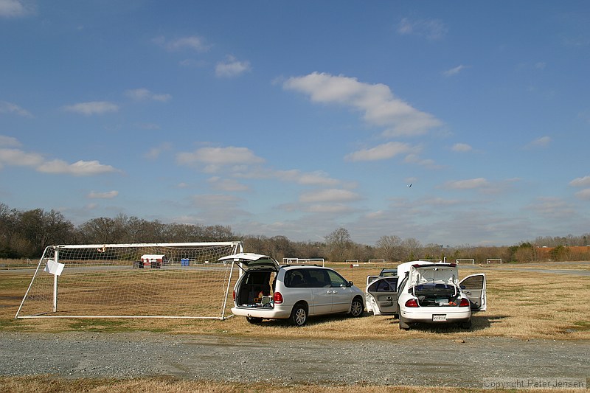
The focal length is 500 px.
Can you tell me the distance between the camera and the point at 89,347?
402 inches

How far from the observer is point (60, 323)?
14453 millimetres

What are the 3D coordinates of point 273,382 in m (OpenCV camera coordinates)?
(-0.30, 2.65, 7.07)

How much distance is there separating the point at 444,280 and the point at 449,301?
5.13 feet

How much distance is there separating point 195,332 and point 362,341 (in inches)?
172

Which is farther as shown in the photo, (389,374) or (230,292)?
(230,292)

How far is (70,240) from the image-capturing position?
70.2m

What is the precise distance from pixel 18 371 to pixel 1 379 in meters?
0.60

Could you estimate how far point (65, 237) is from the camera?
3059 inches

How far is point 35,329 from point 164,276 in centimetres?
2149

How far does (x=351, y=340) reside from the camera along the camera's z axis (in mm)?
11086

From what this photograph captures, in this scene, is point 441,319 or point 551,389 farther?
point 441,319

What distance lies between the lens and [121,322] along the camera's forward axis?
579 inches

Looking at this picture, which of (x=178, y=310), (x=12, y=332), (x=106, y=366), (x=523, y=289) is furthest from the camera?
(x=523, y=289)

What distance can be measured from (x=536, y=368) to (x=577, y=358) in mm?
1378

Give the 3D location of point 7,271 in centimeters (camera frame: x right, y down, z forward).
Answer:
(-2934, 768, 5069)

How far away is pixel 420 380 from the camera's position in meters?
7.14

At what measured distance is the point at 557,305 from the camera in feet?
58.3

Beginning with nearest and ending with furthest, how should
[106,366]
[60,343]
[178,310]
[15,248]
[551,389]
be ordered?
[551,389] < [106,366] < [60,343] < [178,310] < [15,248]

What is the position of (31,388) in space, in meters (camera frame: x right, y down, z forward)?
(-3.50, 2.56, 6.59)

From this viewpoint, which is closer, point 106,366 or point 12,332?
point 106,366

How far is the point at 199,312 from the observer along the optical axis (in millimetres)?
17203

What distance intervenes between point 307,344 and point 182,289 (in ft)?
68.3
